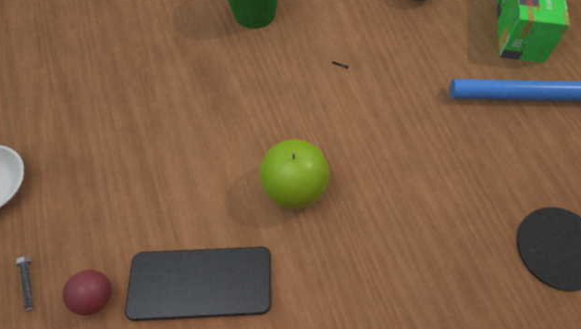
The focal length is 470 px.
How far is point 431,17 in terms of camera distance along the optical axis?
661 millimetres

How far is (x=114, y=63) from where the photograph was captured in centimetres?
63.4

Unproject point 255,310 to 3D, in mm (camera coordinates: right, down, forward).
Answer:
(-34, 144, 470)

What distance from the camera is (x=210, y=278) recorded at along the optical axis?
1.597ft

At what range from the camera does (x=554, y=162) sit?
0.546m

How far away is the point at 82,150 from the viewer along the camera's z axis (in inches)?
22.53

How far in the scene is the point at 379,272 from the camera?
491 millimetres

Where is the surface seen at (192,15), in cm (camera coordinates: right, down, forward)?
(-13.5, -20.8, 67.2)

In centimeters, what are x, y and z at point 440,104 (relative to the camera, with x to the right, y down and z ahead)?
(19.1, -7.6, 59.0)

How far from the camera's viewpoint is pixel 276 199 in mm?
493

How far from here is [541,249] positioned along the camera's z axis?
19.39 inches

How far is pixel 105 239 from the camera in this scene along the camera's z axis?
519 mm
